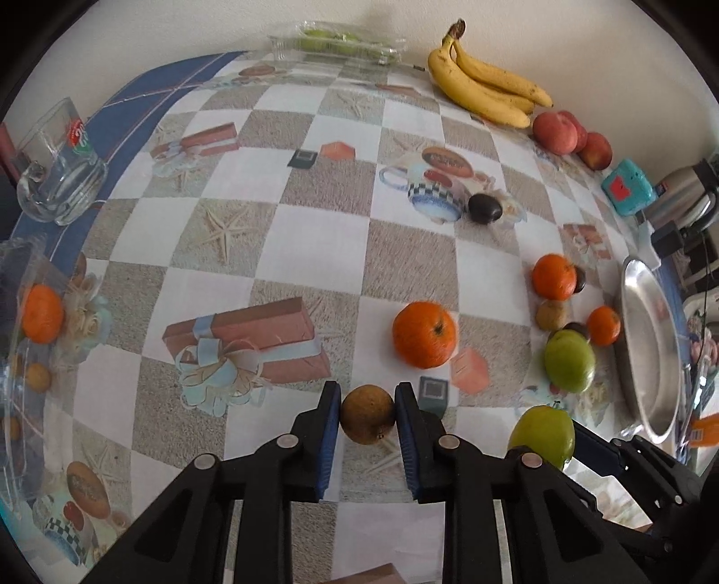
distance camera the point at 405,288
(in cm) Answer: I'd estimate 17.3 cm.
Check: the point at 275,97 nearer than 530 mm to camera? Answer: yes
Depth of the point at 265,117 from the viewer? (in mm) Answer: Approximately 202 mm.
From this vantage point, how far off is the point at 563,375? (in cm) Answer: About 15.3 cm.
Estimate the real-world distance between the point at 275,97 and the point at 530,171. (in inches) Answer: About 11.8 in.
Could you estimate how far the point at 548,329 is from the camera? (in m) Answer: I'd say 0.176 m.
